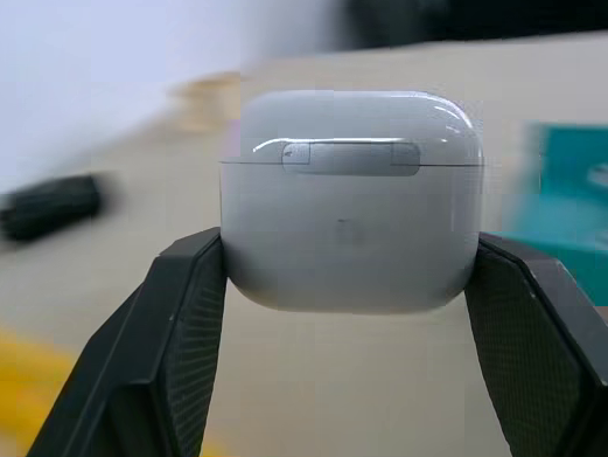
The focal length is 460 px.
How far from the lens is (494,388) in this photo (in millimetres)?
85

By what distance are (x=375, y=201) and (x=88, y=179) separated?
1.448 feet

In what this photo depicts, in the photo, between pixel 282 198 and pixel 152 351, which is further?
pixel 282 198

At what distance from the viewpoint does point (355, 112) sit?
8.5 centimetres

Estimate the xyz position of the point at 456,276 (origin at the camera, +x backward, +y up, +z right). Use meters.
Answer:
(-0.086, -0.009, 0.029)

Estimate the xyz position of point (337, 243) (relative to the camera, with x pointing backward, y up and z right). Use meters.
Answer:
(-0.088, -0.003, 0.007)

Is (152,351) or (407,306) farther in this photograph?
(407,306)

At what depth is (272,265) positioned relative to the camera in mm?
91

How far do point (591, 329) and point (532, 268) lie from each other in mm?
14

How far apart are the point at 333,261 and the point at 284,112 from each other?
3.0 cm

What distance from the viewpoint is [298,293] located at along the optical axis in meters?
0.092

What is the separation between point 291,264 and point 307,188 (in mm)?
15

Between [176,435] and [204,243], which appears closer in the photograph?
[176,435]

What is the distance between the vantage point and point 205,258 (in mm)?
84

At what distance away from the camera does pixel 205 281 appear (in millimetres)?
82

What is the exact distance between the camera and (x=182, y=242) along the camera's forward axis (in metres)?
0.091

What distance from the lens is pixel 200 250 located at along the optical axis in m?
0.085

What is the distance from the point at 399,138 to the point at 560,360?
0.147 ft

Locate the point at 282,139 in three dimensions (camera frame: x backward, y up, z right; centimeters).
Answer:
(-8.7, 1.7, -0.4)

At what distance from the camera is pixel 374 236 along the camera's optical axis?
0.087 metres

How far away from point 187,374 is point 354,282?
0.036 m
